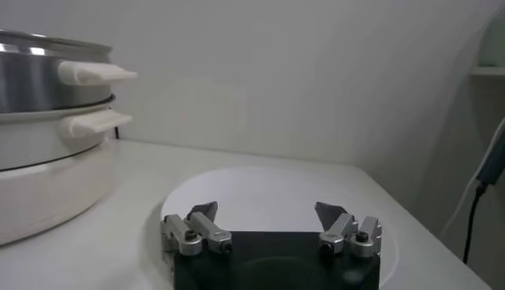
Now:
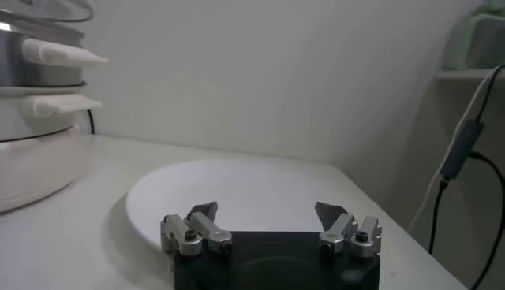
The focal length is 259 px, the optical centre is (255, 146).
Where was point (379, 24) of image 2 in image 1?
[409, 21]
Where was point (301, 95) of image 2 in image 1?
[325, 98]
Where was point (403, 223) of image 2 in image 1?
[433, 227]
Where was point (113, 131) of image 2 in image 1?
[138, 138]
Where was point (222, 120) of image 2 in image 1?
[246, 125]
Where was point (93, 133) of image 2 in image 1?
[118, 138]
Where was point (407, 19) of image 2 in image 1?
[441, 14]
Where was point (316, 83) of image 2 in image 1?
[341, 86]
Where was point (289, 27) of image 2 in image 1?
[313, 29]
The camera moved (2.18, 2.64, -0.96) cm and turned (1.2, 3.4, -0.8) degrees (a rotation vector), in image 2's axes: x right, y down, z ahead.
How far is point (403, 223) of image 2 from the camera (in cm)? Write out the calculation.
In image 1: (433, 227)
Lens distortion: small
With the camera's turn undone = (433, 227) rotated by (-1.2, -3.4, 0.8) degrees = (411, 232)
Disparity in y = 232 - 223 = 9 px, too small to triangulate
Depth by eye ~ 78.6 cm
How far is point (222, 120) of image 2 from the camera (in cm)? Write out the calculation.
In image 1: (246, 125)
Lens distortion: small
With the camera's turn undone = (246, 125) rotated by (-1.2, -3.4, 0.8) degrees = (231, 130)
Disparity in y = 130 - 120 = 10 px
Pixels from centre = 130 - 146 = -16 px
Depth = (focal length * move down - pixels from centre * move ahead) / disparity = (259 * 2.64 - (-16) * (-0.96)) / 10 = (683.76 - 15.36) / 10 = 668.4 / 10 = 66.8 cm
